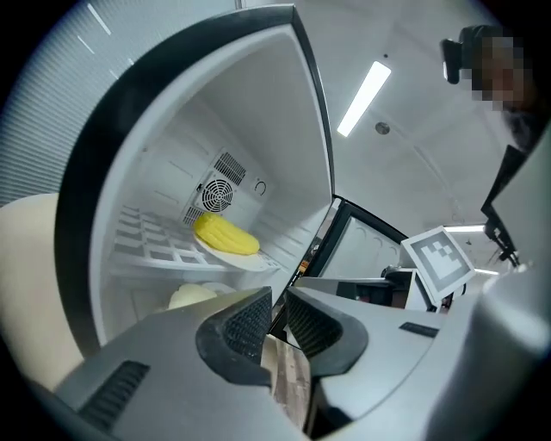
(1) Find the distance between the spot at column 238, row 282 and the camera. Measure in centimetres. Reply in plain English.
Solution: Maybe 38.4 cm.
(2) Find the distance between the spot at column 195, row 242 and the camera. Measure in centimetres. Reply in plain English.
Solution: Maybe 18.2 cm.
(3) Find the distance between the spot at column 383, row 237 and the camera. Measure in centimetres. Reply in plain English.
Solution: Maybe 30.3 cm.
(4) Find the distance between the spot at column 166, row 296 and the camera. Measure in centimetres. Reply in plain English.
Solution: Maybe 20.0 cm.
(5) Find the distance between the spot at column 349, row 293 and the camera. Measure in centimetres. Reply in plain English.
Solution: Maybe 10.6 cm.
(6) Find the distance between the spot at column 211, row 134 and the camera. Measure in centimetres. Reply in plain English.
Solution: Maybe 21.6 cm.
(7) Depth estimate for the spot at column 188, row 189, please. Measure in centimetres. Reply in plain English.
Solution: Roughly 23.1 cm from the viewpoint.
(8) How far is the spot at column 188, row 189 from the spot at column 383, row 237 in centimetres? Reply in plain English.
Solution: 49.5 cm or so.
